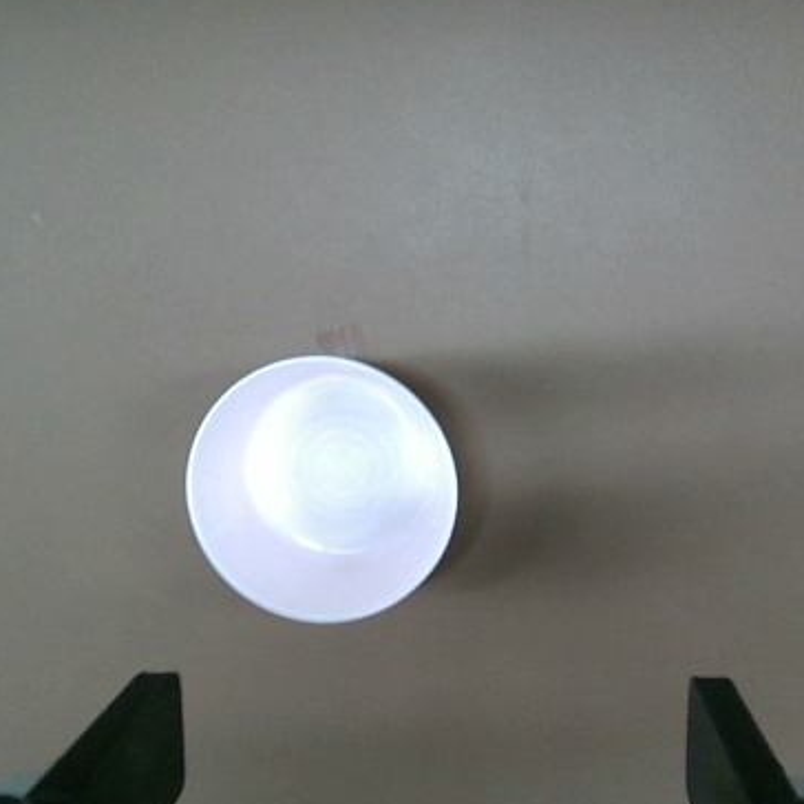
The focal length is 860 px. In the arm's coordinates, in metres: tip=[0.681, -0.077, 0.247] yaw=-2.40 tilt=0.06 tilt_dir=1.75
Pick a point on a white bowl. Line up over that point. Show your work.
White bowl: pixel (321, 471)
Spot straight below the gripper: (489, 425)
Error right in the picture: about -0.083 m
Error up in the picture: about -0.021 m
Picture right, in the arm's axes = (cos(yaw), sin(yaw)) = (cos(-2.40), sin(-2.40)) = (-0.737, -0.675)
Picture up, in the arm's axes = (-sin(yaw), cos(yaw)) = (0.675, -0.737)
Move = error right * picture right + error up * picture up = -0.083 * (-0.737, -0.675) + (-0.021) * (0.675, -0.737) = (0.047, 0.072) m
New position = tip + move = (0.681, -0.077) + (0.047, 0.072) = (0.728, -0.005) m
Length of the move = sqrt(0.047^2 + 0.072^2) = 0.086 m
Already lined up (within 0.02 m)? 0.086 >= 0.02, so no
